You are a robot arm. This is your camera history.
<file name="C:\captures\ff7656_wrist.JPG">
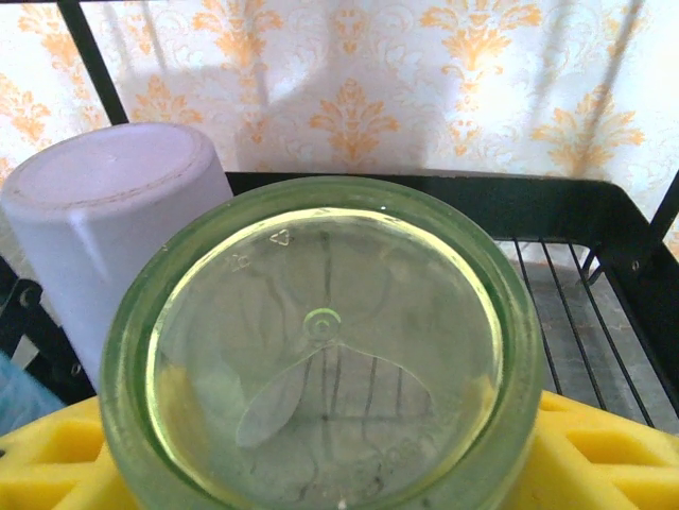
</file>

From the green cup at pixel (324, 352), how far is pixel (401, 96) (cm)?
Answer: 22 centimeters
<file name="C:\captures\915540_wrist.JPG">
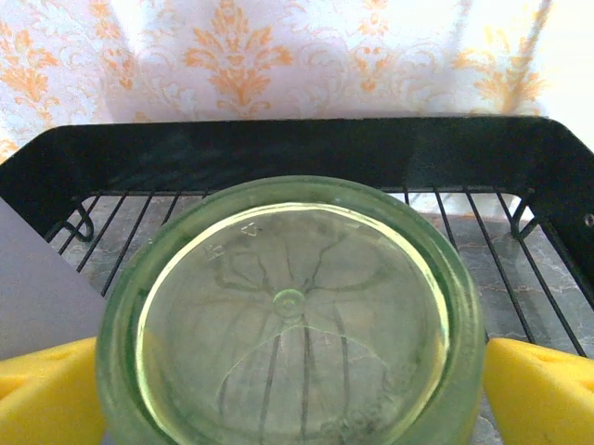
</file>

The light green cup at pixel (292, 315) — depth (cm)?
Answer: 8 centimeters
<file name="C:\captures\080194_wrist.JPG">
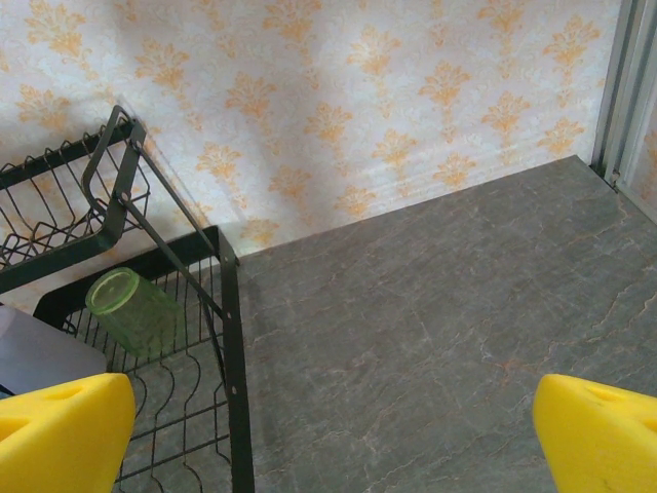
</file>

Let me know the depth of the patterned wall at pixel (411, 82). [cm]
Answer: 45 centimeters
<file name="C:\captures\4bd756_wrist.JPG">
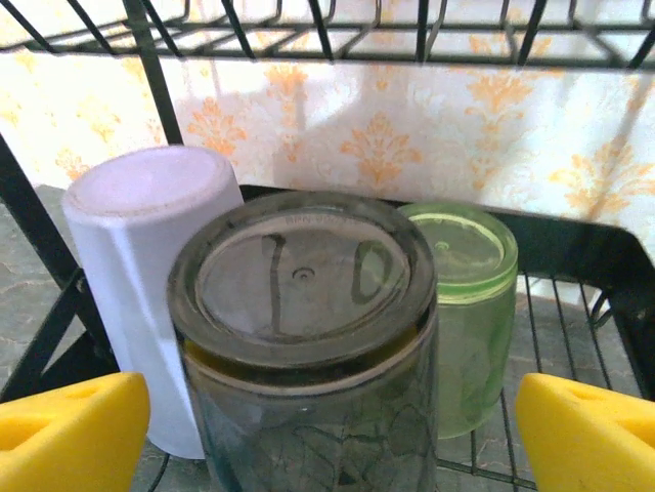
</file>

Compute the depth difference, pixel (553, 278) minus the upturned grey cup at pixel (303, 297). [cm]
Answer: 19 centimeters
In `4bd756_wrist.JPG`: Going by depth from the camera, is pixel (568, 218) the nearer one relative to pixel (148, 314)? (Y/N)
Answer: N
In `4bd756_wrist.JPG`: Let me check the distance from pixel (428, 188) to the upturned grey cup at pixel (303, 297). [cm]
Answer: 22 centimeters
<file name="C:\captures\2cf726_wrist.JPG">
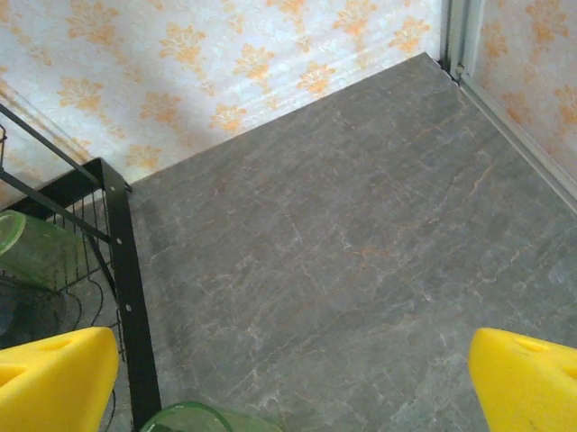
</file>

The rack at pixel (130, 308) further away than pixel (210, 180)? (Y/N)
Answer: N
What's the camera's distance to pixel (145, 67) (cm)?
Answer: 43 centimeters
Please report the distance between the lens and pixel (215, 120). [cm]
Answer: 52 centimeters
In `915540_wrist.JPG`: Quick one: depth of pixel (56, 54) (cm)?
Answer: 21 centimeters
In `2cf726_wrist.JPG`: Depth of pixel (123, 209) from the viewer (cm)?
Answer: 49 centimeters
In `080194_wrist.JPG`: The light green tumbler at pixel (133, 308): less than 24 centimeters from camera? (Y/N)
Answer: N
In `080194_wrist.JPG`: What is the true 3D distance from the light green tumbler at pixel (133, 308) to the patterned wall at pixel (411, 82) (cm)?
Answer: 41 centimeters
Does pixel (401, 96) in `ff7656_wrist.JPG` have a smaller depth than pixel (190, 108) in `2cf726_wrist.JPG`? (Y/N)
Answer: Y
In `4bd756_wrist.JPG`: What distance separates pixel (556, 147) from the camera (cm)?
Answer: 24 centimeters
